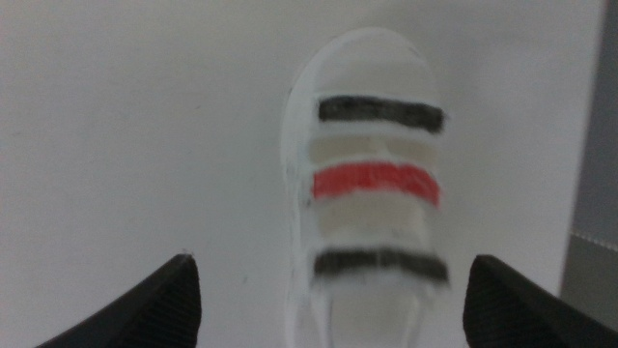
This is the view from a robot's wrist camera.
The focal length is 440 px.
Input: Before grasping the shoe at x=377, y=182, does the gripper need to go left? Reply YES or NO.
Output: NO
Input: By how much should the gripper move forward to bring its tips level with the shoe at x=377, y=182 (centimetres)? Roughly is fine.
Output: 3 cm
